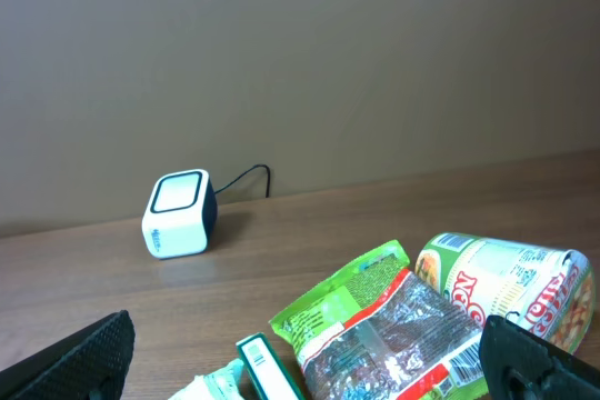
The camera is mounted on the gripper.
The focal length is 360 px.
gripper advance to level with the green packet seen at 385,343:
12 cm
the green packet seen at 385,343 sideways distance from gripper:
Right 6 cm
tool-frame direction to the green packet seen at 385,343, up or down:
Down
